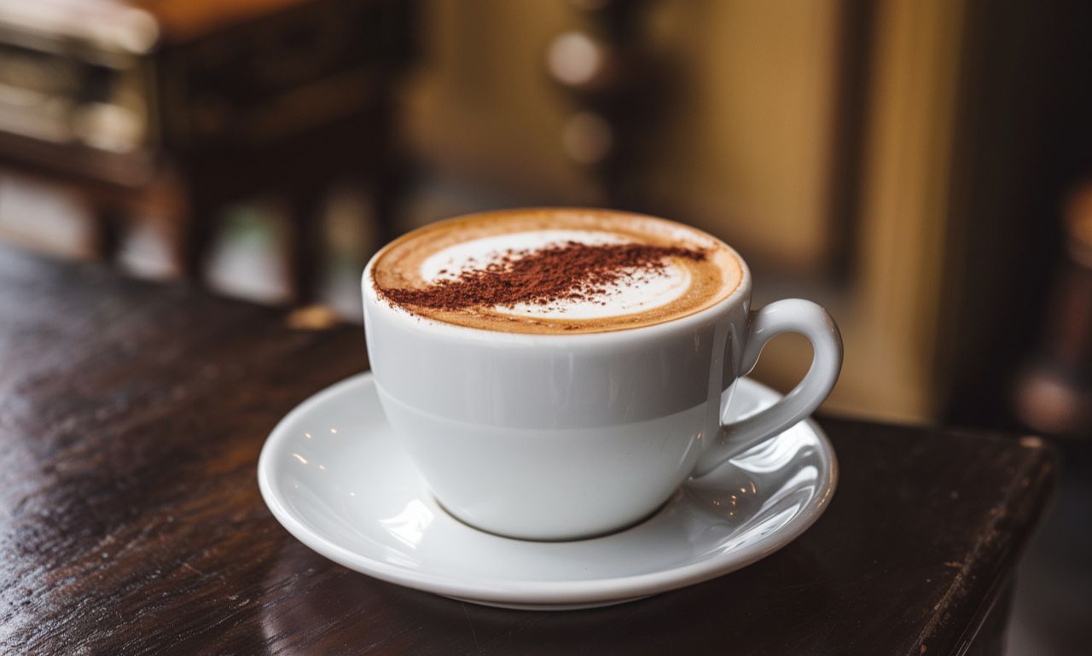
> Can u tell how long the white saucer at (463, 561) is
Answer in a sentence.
Tip to tip, the white saucer at (463, 561) measures about 14.1 centimetres.
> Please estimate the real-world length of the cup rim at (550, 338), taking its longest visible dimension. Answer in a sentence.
In real life, the cup rim at (550, 338) is about 9.4 centimetres long.
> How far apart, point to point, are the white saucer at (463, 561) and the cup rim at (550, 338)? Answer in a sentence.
Measured point to point, the white saucer at (463, 561) and the cup rim at (550, 338) are 6.3 centimetres apart.
